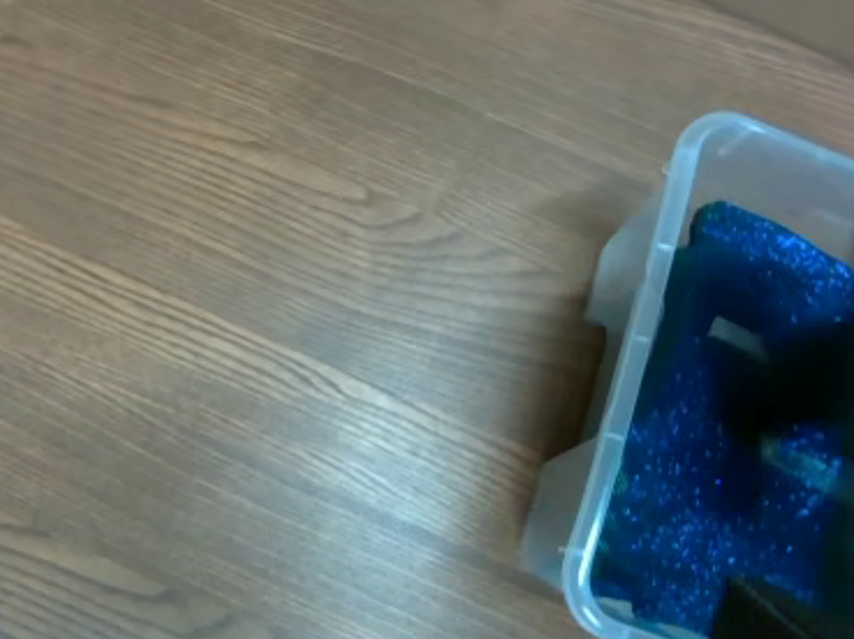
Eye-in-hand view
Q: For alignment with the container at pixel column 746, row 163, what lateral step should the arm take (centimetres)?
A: The lateral shift required before the jaws line up with the container at pixel column 746, row 163 is 22.3 centimetres to the right.
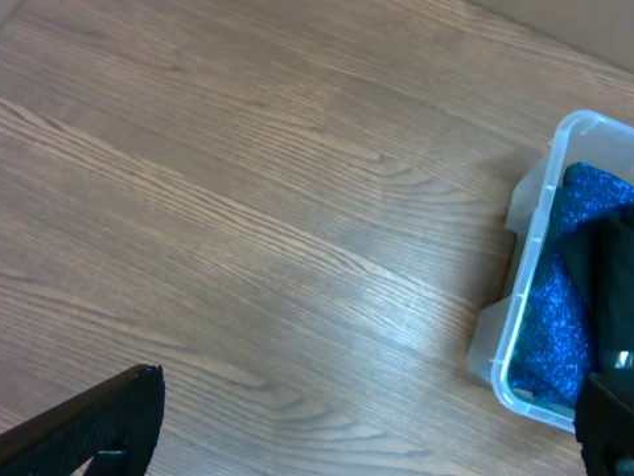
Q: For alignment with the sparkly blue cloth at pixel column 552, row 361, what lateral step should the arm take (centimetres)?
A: The lateral shift required before the jaws line up with the sparkly blue cloth at pixel column 552, row 361 is 15.5 centimetres to the right.
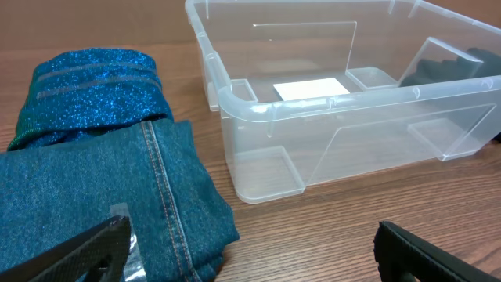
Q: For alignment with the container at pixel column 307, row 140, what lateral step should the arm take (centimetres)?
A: The lateral shift required before the jaws line up with the container at pixel column 307, row 140 is 4.8 centimetres to the right.
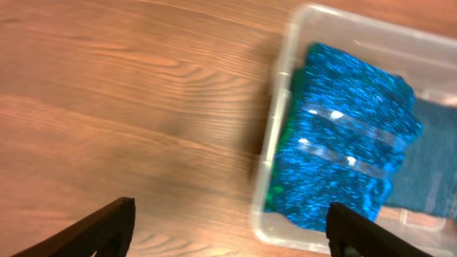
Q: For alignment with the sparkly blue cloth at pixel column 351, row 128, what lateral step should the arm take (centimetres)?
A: The lateral shift required before the jaws line up with the sparkly blue cloth at pixel column 351, row 128 is 14.4 centimetres to the right.
